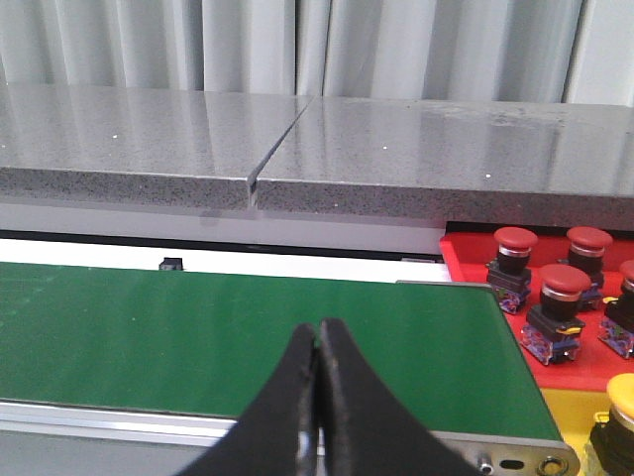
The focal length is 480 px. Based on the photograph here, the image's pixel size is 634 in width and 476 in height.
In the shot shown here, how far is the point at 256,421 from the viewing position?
0.243 feet

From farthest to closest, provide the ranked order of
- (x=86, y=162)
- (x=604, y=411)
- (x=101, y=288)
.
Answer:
1. (x=86, y=162)
2. (x=101, y=288)
3. (x=604, y=411)

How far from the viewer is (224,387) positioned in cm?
27.2

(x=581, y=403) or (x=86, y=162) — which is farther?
(x=86, y=162)

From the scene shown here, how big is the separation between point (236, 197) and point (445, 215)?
0.229m

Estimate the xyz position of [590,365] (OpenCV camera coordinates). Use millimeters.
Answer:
(216, 110, 391)

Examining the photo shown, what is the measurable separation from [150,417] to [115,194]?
0.359 m

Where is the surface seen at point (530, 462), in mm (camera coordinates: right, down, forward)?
(102, 114, 239)

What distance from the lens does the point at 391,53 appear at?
3.439 ft

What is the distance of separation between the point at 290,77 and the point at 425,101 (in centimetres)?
29.5

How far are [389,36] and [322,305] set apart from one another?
33.24 inches

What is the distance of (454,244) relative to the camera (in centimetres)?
54.1

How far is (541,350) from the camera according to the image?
1.284ft

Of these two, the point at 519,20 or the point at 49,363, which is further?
the point at 519,20

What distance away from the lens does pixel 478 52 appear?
3.416 feet

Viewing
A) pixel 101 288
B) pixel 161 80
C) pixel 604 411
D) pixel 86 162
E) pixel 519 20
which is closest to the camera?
pixel 604 411

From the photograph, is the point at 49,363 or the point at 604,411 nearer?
the point at 49,363

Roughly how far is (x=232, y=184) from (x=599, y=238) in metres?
0.364

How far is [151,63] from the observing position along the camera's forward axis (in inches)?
43.36

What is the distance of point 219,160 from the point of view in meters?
0.589

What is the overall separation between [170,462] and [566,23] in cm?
109.3

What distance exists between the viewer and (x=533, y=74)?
1067 millimetres

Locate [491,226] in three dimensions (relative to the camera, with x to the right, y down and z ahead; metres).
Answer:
(0.187, -0.001, 0.531)
